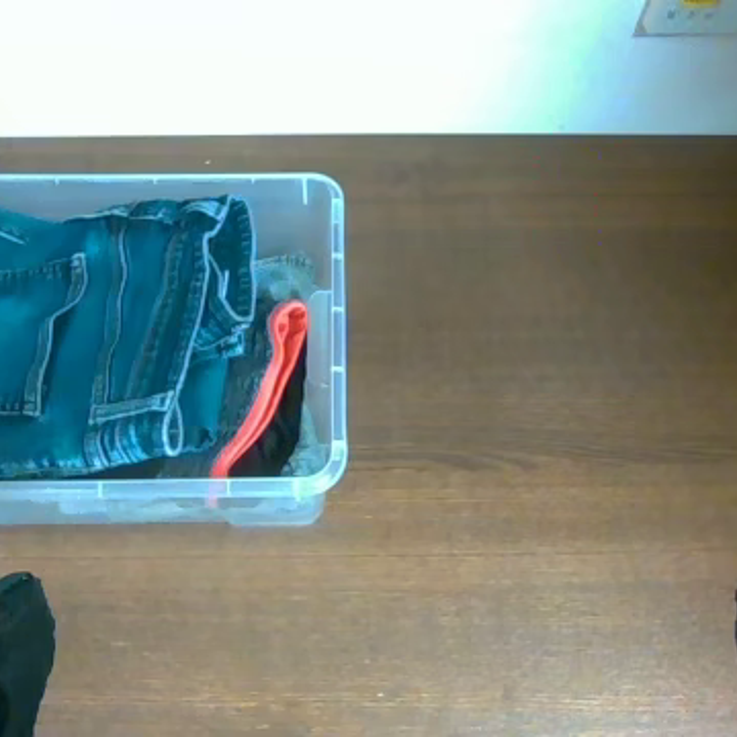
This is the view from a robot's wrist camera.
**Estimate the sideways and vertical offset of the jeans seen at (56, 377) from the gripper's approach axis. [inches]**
Aligning the claw with the jeans seen at (56, 377) in the tool frame takes 8.9 inches to the left and 5.3 inches down.

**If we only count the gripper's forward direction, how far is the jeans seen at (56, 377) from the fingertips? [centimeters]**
Roughly 35.7 centimeters.

